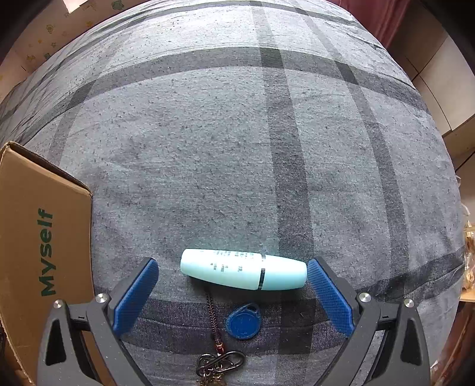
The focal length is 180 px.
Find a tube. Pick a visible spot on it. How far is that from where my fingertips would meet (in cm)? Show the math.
Where the fingertips would meet: pixel (235, 256), depth: about 12.9 cm
Tube: pixel (243, 273), depth: about 11.0 cm
Forward = object depth - fingertip depth = 11.0 - 12.9 = -1.9 cm
Right of the fingertips: about 0.5 cm
Down from the fingertips: about 0.5 cm
Distance = sqrt(forward^2 + right^2 + down^2) = sqrt((-1.9)^2 + 0.5^2 + 0.5^2) = 2.0 cm
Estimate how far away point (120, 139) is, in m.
0.153
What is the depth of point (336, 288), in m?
0.075
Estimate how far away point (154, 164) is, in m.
0.147
